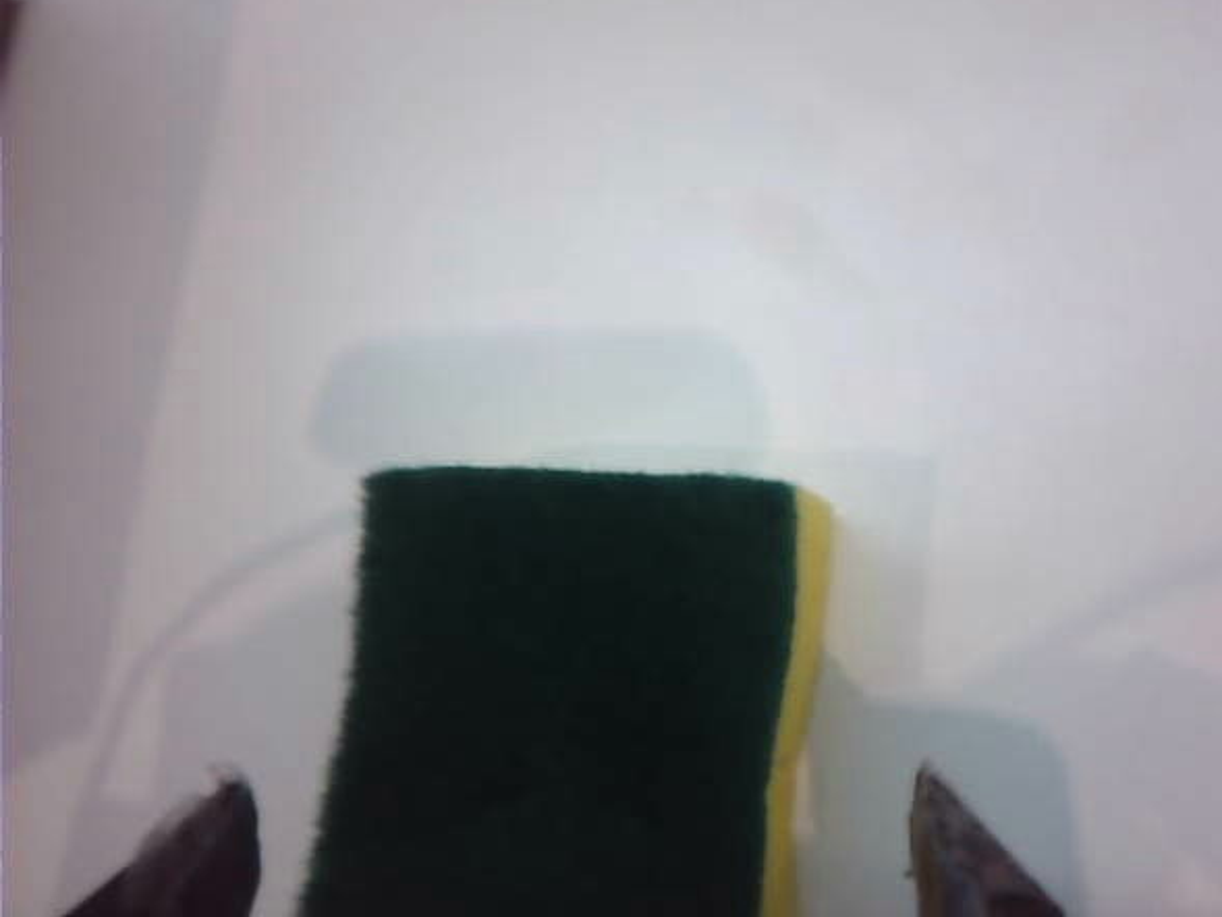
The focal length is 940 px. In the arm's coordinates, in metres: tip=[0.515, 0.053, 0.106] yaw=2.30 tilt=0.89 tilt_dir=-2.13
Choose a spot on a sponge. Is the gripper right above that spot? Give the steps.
Sponge: pixel (577, 700)
Spot straight below the gripper: (692, 765)
Gap right in the picture ≈ -0.017 m
Gap up in the picture ≈ 0.008 m
Picture right, in the arm's axes = (cos(yaw), sin(yaw)) = (cos(2.30), sin(2.30)) = (-0.666, 0.746)
Picture up, in the arm's axes = (-sin(yaw), cos(yaw)) = (-0.746, -0.666)
Move = gap right × picture right + gap up × picture up = -0.017 × (-0.666, 0.746) + 0.008 × (-0.746, -0.666) = (0.005, -0.018) m
Target = tip + move = (0.515, 0.053) + (0.005, -0.018) = (0.520, 0.035) m
Distance to move = √(0.005² + (-0.018)²) = 0.019 m
Lined up (within 0.02 m)? 0.019 < 0.02, so yes
